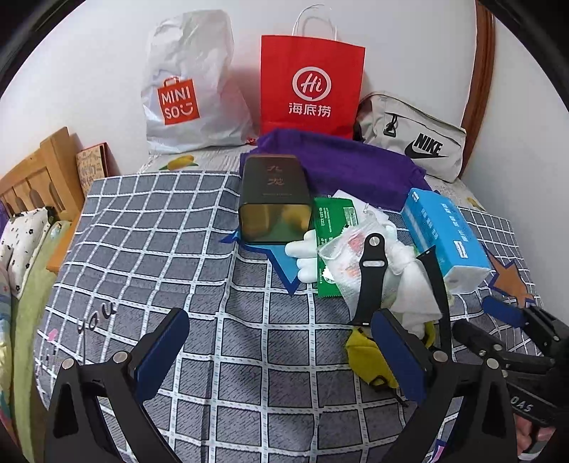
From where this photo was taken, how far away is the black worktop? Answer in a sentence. I can't find the black worktop in this picture.
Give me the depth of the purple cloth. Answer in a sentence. From where the picture was taken, the purple cloth is about 431 mm away.
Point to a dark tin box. (274, 199)
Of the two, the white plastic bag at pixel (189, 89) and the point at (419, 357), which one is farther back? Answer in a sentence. Between the white plastic bag at pixel (189, 89) and the point at (419, 357), the object deeper in the scene is the white plastic bag at pixel (189, 89).
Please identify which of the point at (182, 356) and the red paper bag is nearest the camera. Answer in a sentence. Comparing the point at (182, 356) and the red paper bag, the smaller distance from the camera belongs to the point at (182, 356).
